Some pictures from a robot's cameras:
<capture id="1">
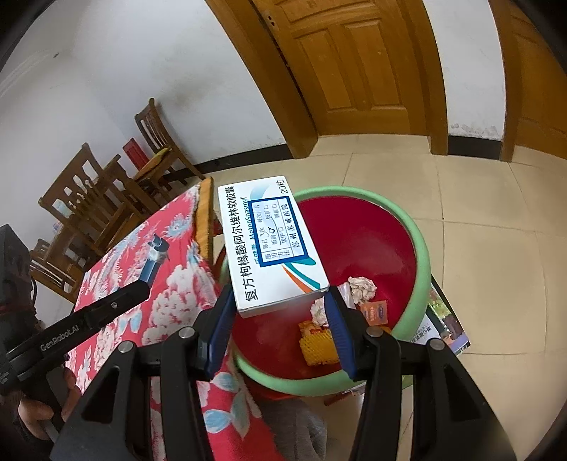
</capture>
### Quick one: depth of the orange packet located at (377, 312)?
33.5 cm

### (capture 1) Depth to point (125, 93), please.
135.3 cm

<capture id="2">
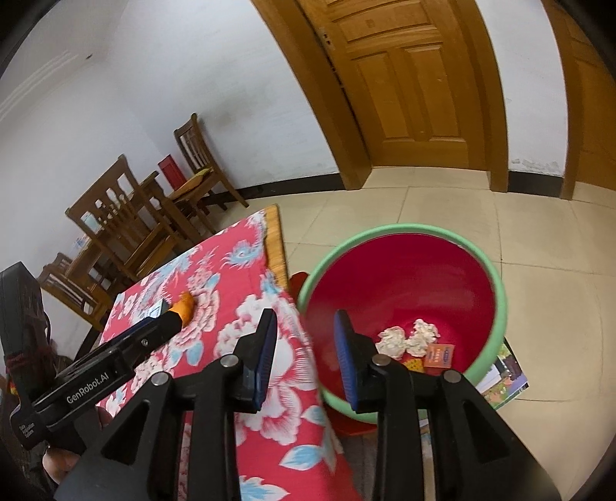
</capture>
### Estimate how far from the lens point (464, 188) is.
101.4 cm

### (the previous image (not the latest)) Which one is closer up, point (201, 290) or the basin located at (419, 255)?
the basin located at (419, 255)

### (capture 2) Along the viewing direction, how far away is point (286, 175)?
163.9 cm

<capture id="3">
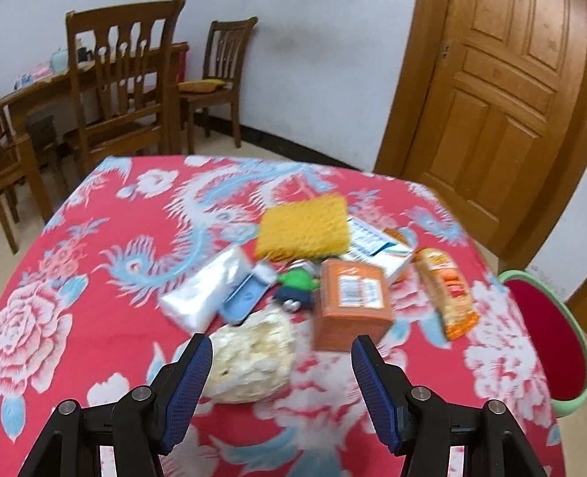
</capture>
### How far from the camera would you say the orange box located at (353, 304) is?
15.4 cm

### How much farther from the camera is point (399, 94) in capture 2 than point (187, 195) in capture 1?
60.0 cm

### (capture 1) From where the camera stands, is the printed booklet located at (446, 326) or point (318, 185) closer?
the printed booklet located at (446, 326)

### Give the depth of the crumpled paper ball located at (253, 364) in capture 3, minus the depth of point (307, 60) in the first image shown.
-88.7 cm

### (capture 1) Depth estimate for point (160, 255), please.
17.1 cm

